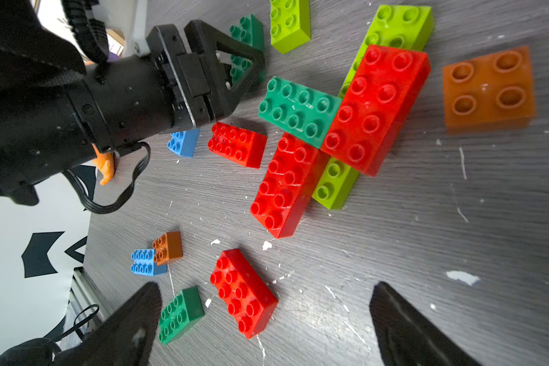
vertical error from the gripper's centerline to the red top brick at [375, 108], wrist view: up 5 cm
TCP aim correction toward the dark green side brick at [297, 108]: right 2 cm, then up 4 cm
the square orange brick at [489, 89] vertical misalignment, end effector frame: up 7 cm
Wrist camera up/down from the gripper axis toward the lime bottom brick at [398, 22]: up
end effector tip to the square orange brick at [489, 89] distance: 13 cm
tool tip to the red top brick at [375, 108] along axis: 7 cm
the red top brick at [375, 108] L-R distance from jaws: right 6 cm
